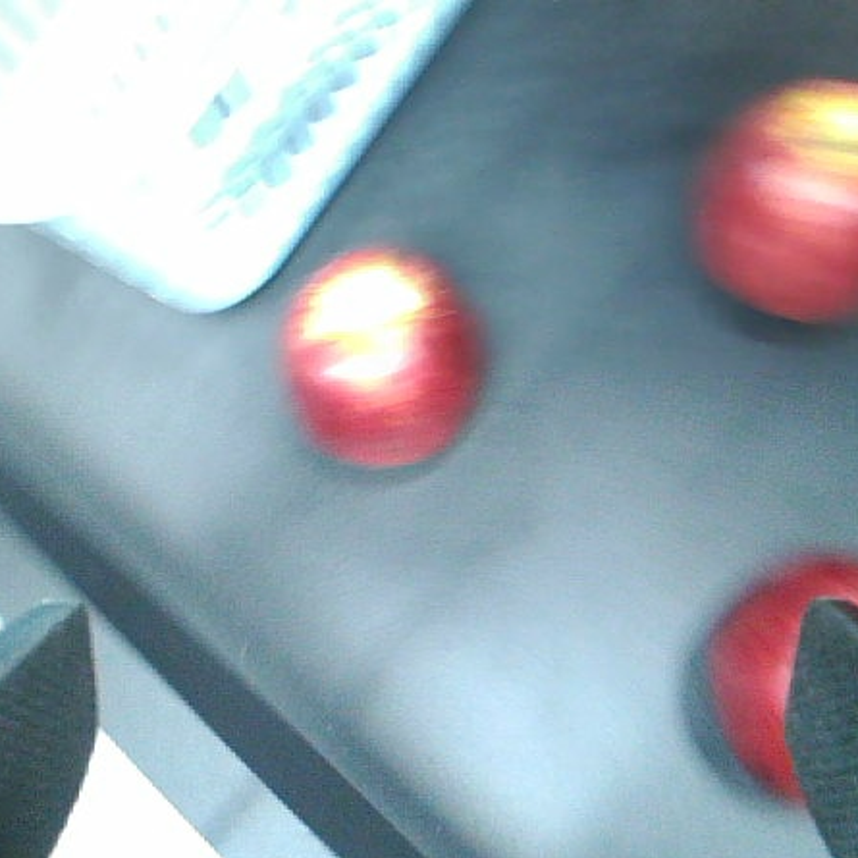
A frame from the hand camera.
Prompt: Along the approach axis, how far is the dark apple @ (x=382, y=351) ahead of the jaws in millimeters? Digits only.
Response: 193

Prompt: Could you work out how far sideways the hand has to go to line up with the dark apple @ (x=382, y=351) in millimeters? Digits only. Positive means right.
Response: -19

